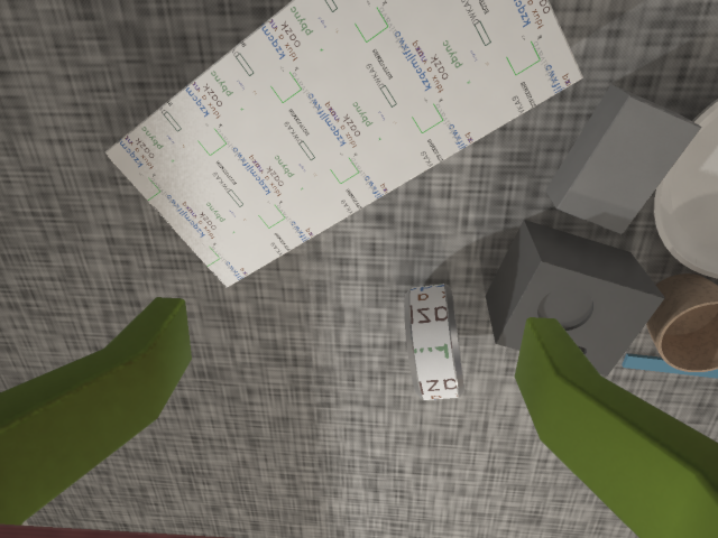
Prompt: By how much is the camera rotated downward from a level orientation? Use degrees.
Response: 59°

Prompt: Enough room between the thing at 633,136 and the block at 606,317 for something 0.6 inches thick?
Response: yep

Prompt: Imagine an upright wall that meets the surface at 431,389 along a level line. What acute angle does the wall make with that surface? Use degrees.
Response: 76°

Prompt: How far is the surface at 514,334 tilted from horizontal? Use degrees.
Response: 0°

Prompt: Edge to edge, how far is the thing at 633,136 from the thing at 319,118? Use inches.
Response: 1.6 inches

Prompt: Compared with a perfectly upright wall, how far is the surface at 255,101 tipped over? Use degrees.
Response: 90°

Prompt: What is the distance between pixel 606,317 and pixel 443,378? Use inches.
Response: 4.5 inches

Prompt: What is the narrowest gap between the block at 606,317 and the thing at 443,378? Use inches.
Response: 1.0 inches

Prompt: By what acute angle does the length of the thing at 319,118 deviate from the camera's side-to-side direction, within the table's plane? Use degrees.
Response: 34°

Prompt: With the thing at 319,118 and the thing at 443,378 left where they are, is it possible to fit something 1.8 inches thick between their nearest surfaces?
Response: yep

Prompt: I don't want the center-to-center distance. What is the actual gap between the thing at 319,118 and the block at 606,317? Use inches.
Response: 3.6 inches

